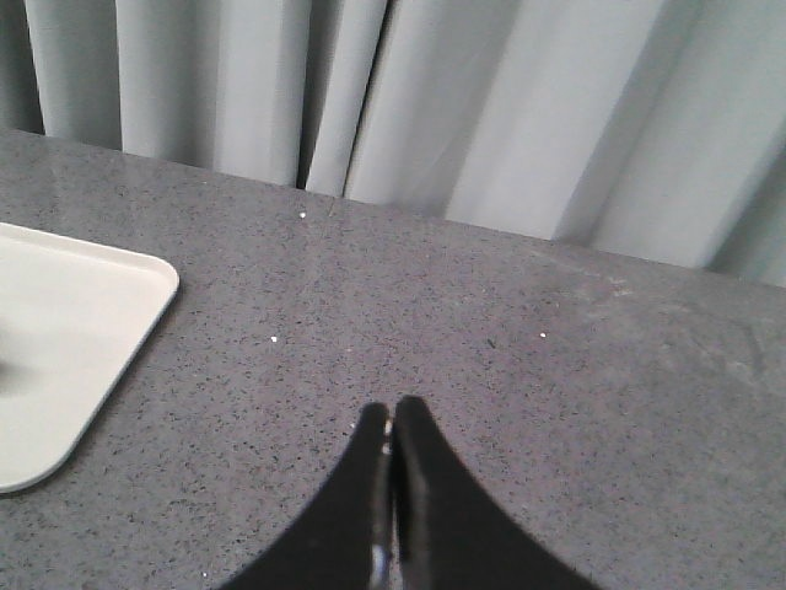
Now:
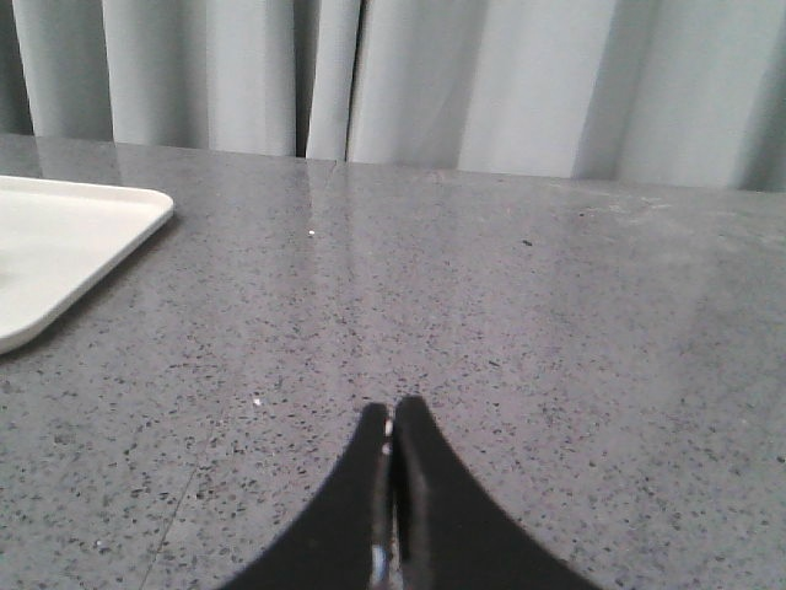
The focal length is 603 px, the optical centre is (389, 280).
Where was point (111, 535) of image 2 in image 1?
out of view
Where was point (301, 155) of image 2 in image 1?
[302, 186]
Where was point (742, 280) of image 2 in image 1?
[665, 413]
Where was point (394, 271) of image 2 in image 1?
[368, 379]
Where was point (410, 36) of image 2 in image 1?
[419, 97]
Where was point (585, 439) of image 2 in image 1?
out of view
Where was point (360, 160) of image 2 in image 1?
[357, 198]
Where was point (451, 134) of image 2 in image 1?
[447, 179]
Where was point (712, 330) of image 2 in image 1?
[622, 480]
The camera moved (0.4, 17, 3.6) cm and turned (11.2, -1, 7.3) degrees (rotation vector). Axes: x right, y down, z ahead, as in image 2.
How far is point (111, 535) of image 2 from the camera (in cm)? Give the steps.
Same point in image 1: out of view, so can't triangulate
Depth ≈ 20.0 cm
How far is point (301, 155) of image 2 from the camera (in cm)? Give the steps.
Same point in image 1: (302, 186)
Lens distortion: small
Corrected for the turn = (302, 186) rotated by (-11.2, 1, -7.3) degrees = (310, 315)
Disparity in y = 315 - 155 = 160 px
Pixels from centre = 315 - 280 = 35 px
Depth = (focal length × move down - pixels from centre × move ahead) / disparity = (603 × 17 - 35 × 3.6) / 160 = (10251 - 126) / 160 = 10125 / 160 = 63.3 cm
